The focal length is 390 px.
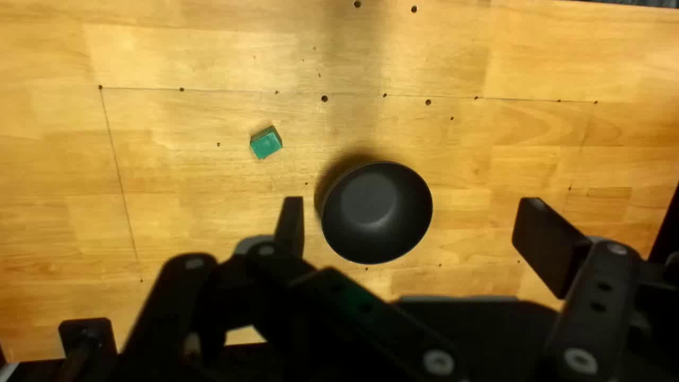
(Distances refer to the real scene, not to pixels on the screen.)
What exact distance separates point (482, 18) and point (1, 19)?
0.603 metres

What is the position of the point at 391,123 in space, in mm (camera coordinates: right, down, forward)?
(72, -102, 569)

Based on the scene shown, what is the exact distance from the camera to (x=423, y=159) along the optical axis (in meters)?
0.596

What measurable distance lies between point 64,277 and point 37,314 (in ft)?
0.282

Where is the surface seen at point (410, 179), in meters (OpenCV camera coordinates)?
(0.100, -0.020, 0.568)

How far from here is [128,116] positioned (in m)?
0.523

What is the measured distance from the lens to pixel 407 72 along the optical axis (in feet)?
1.798

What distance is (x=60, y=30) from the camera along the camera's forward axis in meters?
0.474

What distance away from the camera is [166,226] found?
0.577m

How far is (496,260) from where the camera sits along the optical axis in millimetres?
692

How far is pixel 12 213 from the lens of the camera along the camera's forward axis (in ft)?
1.770

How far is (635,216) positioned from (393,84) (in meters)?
0.511

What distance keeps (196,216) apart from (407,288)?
0.371 meters

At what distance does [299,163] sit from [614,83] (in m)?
0.499

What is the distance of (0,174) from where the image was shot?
1.706 ft

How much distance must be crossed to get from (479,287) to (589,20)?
18.04 inches

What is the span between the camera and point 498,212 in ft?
2.147

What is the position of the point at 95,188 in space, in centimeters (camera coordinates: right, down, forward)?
(-34.3, -0.6, 54.3)
